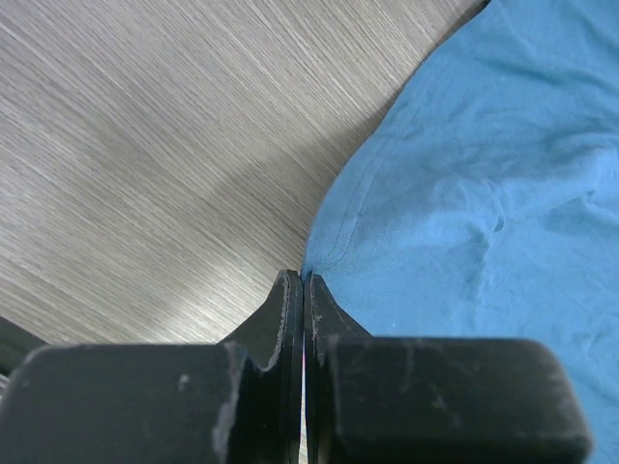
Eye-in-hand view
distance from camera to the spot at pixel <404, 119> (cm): 30.5
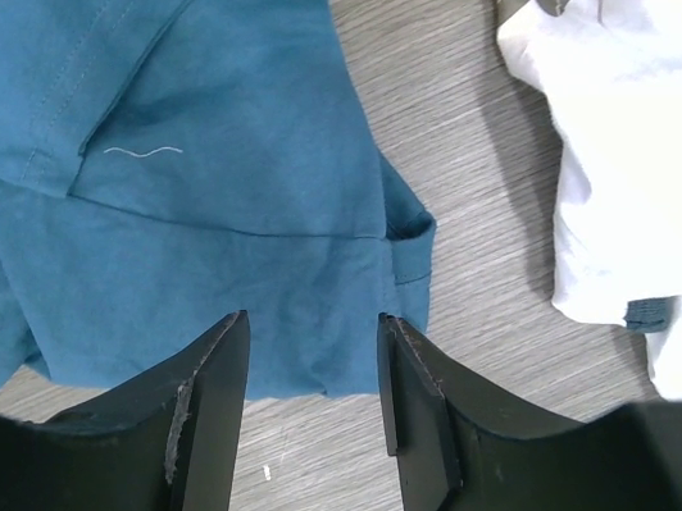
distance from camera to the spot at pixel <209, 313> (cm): 21.8
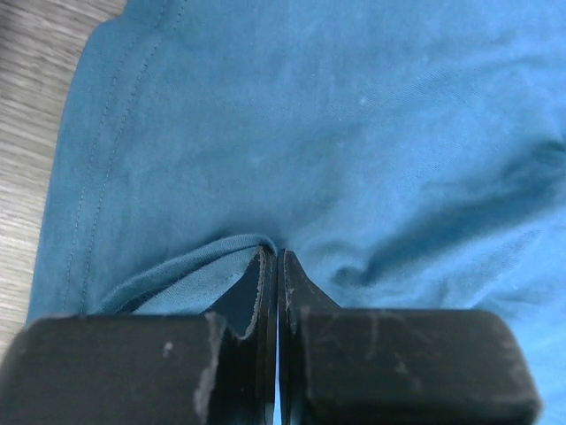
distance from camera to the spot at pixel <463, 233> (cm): 16.2
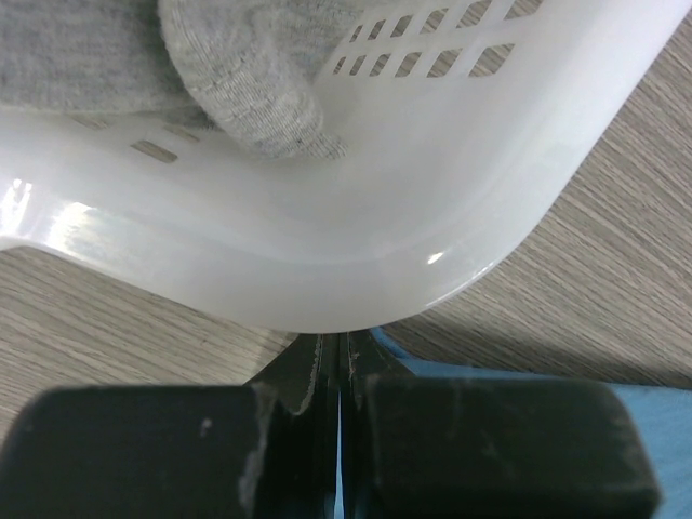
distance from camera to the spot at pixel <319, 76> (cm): 11.9
